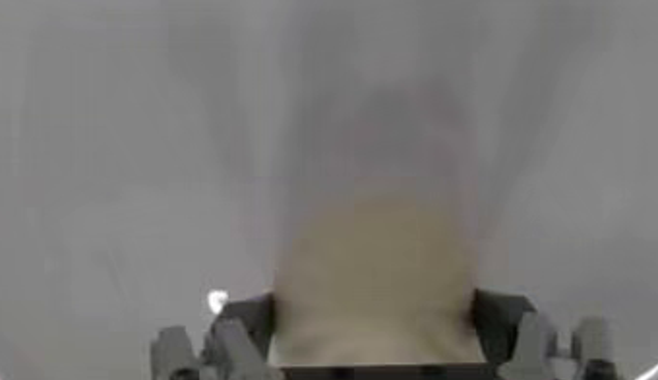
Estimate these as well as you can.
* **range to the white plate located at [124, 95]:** 241 mm.
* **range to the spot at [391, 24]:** 248 mm.
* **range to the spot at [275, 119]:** 246 mm.
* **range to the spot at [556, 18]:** 248 mm.
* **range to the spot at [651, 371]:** 245 mm.
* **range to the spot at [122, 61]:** 241 mm.
